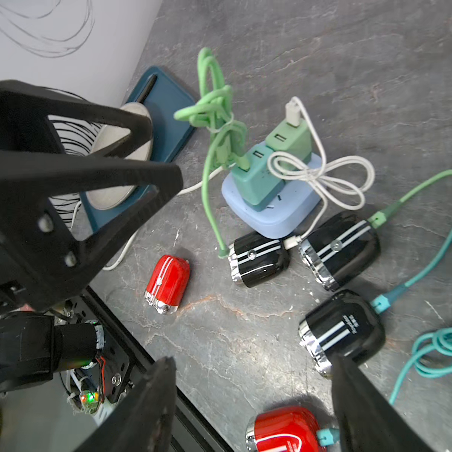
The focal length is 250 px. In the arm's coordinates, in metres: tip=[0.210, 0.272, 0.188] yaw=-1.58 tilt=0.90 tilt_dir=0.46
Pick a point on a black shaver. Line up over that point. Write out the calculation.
Black shaver: pixel (341, 332)
Going straight down, the gripper lands at: (341, 337)
Gap right in the picture ≈ 0.001 m
Gap up in the picture ≈ 0.004 m
Picture right, in the arm's axes = (cos(yaw), sin(yaw)) = (cos(-1.58), sin(-1.58)) = (-0.009, -1.000)
Picture up, in the arm's axes = (-sin(yaw), cos(yaw)) = (1.000, -0.009)
Move = gap right × picture right + gap up × picture up = 0.001 × (-0.009, -1.000) + 0.004 × (1.000, -0.009) = (0.004, -0.001) m
New position = tip + move = (0.210, 0.272) + (0.004, -0.001) = (0.214, 0.271) m
Distance to move = √(0.004² + (-0.001)²) = 0.004 m
Lined up before moving (within 0.02 m)? 0.004 < 0.02, so yes
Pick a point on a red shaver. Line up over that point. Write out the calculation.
Red shaver: pixel (284, 430)
Going straight down, the gripper lands at: (341, 337)
Gap right in the picture ≈ -0.057 m
Gap up in the picture ≈ -0.075 m
Picture right, in the arm's axes = (cos(yaw), sin(yaw)) = (cos(-1.58), sin(-1.58)) = (-0.009, -1.000)
Picture up, in the arm's axes = (-sin(yaw), cos(yaw)) = (1.000, -0.009)
Move = gap right × picture right + gap up × picture up = -0.057 × (-0.009, -1.000) + (-0.075) × (1.000, -0.009) = (-0.074, 0.058) m
New position = tip + move = (0.210, 0.272) + (-0.074, 0.058) = (0.136, 0.330) m
Distance to move = √((-0.074)² + 0.058²) = 0.094 m
Lined up before moving (within 0.02 m)? 0.094 ≥ 0.02, so no
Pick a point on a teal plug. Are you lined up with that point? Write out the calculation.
Teal plug: pixel (328, 434)
Going straight down, the gripper lands at: (341, 337)
Gap right in the picture ≈ -0.021 m
Gap up in the picture ≈ -0.074 m
Picture right, in the arm's axes = (cos(yaw), sin(yaw)) = (cos(-1.58), sin(-1.58)) = (-0.009, -1.000)
Picture up, in the arm's axes = (-sin(yaw), cos(yaw)) = (1.000, -0.009)
Move = gap right × picture right + gap up × picture up = -0.021 × (-0.009, -1.000) + (-0.074) × (1.000, -0.009) = (-0.074, 0.022) m
New position = tip + move = (0.210, 0.272) + (-0.074, 0.022) = (0.136, 0.294) m
Distance to move = √((-0.074)² + 0.022²) = 0.077 m
Lined up (within 0.02 m)? 0.077 ≥ 0.02, so no
